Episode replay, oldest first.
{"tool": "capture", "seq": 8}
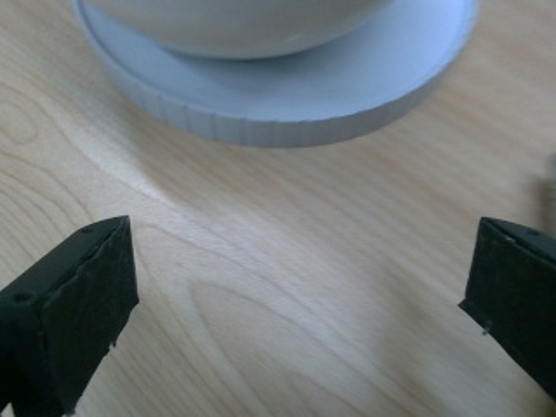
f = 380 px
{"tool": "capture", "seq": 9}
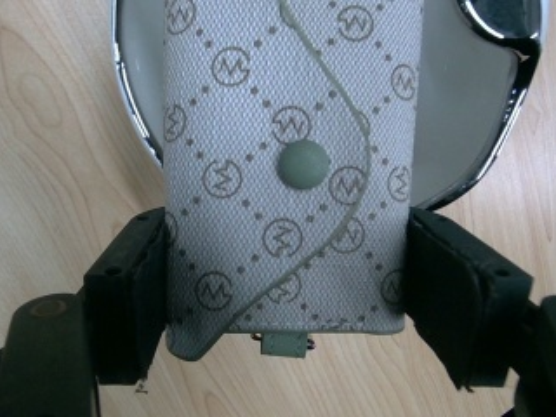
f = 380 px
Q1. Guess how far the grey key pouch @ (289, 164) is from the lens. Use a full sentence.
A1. The range from the camera to the grey key pouch @ (289, 164) is 3 in.

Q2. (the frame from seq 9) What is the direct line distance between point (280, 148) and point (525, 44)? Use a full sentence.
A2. Point (280, 148) and point (525, 44) are 3 in apart.

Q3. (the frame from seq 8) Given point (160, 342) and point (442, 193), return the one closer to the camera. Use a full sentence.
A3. Comparing point (160, 342) with point (442, 193), the nearer to the camera is point (160, 342).

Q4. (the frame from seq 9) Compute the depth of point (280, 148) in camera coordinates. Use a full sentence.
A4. Point (280, 148) appears at a camera distance of 3 in.

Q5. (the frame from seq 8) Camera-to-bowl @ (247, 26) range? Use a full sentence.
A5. In camera coordinates, the bowl @ (247, 26) has a depth of 4 in.

